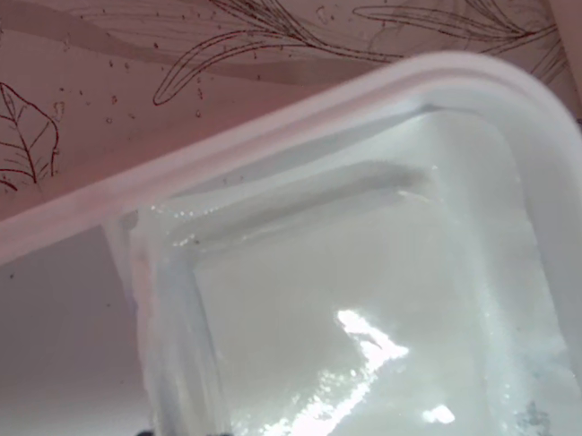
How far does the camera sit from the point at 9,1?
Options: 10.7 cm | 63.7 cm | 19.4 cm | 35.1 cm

19.4 cm

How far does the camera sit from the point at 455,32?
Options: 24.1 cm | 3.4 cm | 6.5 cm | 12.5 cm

24.1 cm

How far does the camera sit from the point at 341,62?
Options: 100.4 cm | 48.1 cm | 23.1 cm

23.1 cm

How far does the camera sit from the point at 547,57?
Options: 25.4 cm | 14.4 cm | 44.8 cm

25.4 cm

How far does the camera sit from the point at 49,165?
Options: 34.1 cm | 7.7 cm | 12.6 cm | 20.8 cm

20.8 cm

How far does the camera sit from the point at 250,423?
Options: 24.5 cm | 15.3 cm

15.3 cm

